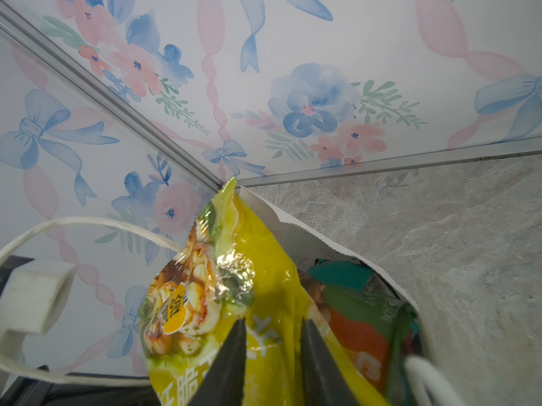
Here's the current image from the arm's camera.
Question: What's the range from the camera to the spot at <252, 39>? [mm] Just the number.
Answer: 332

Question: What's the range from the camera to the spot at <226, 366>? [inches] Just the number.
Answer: 2.6

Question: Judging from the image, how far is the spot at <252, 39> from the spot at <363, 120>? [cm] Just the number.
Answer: 21.9

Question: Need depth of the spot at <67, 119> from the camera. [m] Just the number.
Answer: 0.463

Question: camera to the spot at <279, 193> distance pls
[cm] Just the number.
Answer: 55.2

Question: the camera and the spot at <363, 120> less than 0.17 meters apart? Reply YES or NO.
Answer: NO

